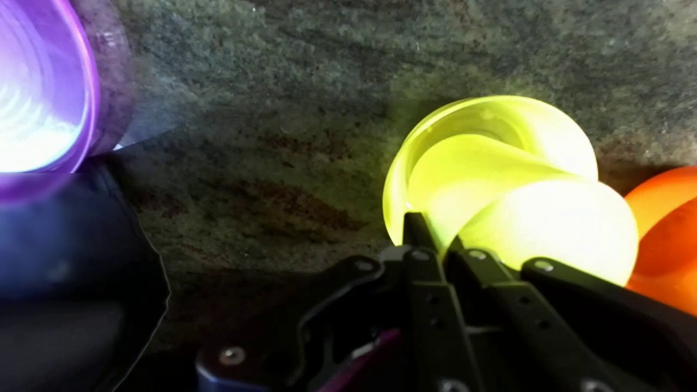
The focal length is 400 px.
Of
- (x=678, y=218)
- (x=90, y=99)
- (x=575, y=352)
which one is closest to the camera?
(x=575, y=352)

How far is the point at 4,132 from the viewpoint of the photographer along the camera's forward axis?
263 mm

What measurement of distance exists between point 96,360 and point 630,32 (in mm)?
390

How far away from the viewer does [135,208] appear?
0.29 metres

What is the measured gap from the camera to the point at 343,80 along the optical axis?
0.25 metres

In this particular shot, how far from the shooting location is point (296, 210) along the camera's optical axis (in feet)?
0.95

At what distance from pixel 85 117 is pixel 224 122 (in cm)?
8.4

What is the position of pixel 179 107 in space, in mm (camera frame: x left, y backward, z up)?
(110, -256, 58)

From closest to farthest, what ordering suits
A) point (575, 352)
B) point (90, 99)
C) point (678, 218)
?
point (575, 352) → point (90, 99) → point (678, 218)

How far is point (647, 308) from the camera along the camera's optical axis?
0.10 m

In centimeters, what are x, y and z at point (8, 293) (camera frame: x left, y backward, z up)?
(27.6, -32.2, -7.7)

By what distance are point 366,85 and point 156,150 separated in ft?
0.48

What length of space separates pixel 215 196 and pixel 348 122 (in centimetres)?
11.0

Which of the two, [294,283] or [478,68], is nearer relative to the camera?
[478,68]

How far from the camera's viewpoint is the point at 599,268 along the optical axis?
0.16m

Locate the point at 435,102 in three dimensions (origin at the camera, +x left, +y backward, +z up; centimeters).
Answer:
(-5.3, -25.2, 6.0)

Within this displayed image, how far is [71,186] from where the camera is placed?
0.27m

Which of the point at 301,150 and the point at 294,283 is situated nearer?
the point at 301,150

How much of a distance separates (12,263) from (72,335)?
0.319 feet

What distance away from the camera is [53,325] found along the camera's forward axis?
26.6 centimetres

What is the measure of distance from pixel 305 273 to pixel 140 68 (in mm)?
180

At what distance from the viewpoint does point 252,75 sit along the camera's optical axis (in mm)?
246

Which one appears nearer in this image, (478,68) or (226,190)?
(478,68)
